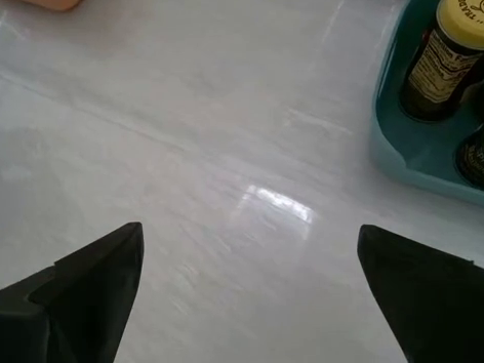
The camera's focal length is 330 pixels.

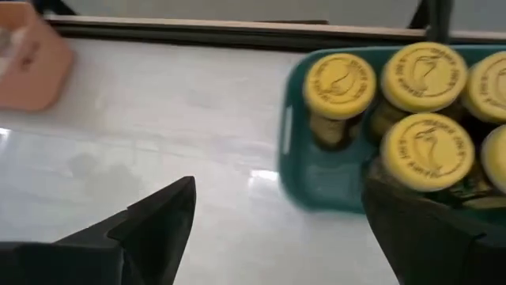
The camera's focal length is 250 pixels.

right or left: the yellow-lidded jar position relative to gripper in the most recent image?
Right
